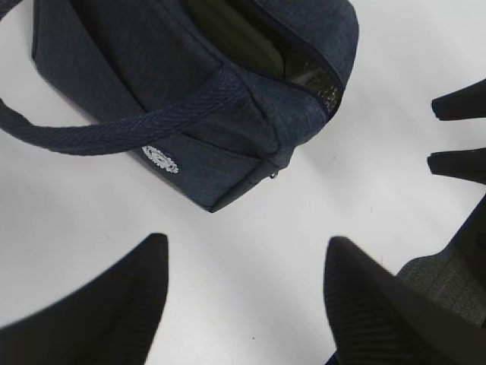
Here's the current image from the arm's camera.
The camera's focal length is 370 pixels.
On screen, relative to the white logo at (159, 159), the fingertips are lower.
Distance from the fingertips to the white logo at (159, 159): 17.8 cm.
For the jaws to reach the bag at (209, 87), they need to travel 1.7 cm to the left, 5.0 cm up and 6.0 cm forward.
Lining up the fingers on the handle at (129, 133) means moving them 4.9 cm to the left and 3.4 cm up.
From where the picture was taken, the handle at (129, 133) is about 15.2 cm away.
